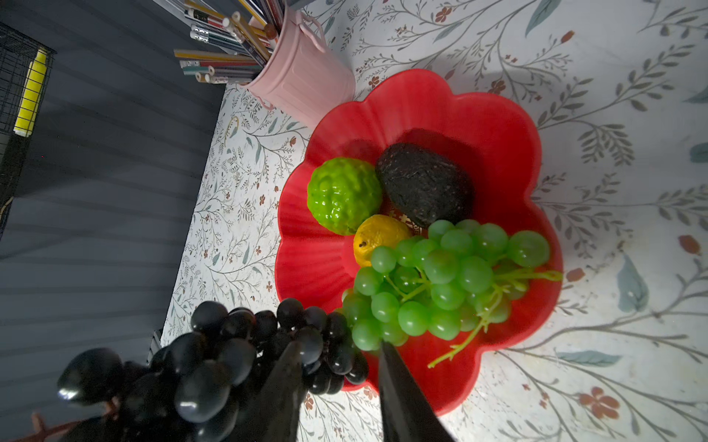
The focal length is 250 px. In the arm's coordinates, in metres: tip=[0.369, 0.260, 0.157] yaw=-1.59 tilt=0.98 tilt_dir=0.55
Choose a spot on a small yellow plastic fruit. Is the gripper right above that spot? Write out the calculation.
Small yellow plastic fruit: pixel (377, 233)
Going straight down, the gripper lands at: (413, 335)
Offset right in the image: about -0.031 m
Offset up in the image: about 0.066 m
Image right, in the arm's axes = (cos(yaw), sin(yaw)) = (cos(-1.59), sin(-1.59)) = (-0.019, -1.000)
Image up, in the arm's axes = (-sin(yaw), cos(yaw)) = (1.000, -0.019)
Move = offset right * image right + offset up * image up = -0.031 * (-0.019, -1.000) + 0.066 * (1.000, -0.019) = (0.067, 0.030) m
Goal = tip + move = (0.369, 0.260) + (0.067, 0.030) = (0.436, 0.290) m
Length of the move = sqrt(0.067^2 + 0.030^2) = 0.073 m
Lined up (within 0.02 m)? 0.073 >= 0.02, so no
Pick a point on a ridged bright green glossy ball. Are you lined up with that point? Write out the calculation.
Ridged bright green glossy ball: pixel (343, 193)
Going straight down, the gripper lands at: (413, 335)
Offset right in the image: about -0.056 m
Offset up in the image: about 0.101 m
Image right, in the arm's axes = (cos(yaw), sin(yaw)) = (cos(-1.59), sin(-1.59)) = (-0.019, -1.000)
Image up, in the arm's axes = (-sin(yaw), cos(yaw)) = (1.000, -0.019)
Move = offset right * image right + offset up * image up = -0.056 * (-0.019, -1.000) + 0.101 * (1.000, -0.019) = (0.102, 0.054) m
Goal = tip + move = (0.369, 0.260) + (0.102, 0.054) = (0.471, 0.314) m
Length of the move = sqrt(0.102^2 + 0.054^2) = 0.115 m
Lined up (within 0.02 m)? 0.115 >= 0.02, so no
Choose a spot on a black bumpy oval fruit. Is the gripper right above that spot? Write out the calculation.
Black bumpy oval fruit: pixel (425, 183)
Going straight down, the gripper lands at: (413, 335)
Offset right in the image: about 0.012 m
Offset up in the image: about 0.092 m
Image right, in the arm's axes = (cos(yaw), sin(yaw)) = (cos(-1.59), sin(-1.59)) = (-0.019, -1.000)
Image up, in the arm's axes = (-sin(yaw), cos(yaw)) = (1.000, -0.019)
Move = offset right * image right + offset up * image up = 0.012 * (-0.019, -1.000) + 0.092 * (1.000, -0.019) = (0.092, -0.014) m
Goal = tip + move = (0.369, 0.260) + (0.092, -0.014) = (0.461, 0.246) m
Length of the move = sqrt(0.092^2 + (-0.014)^2) = 0.093 m
Lined up (within 0.02 m)? 0.093 >= 0.02, so no
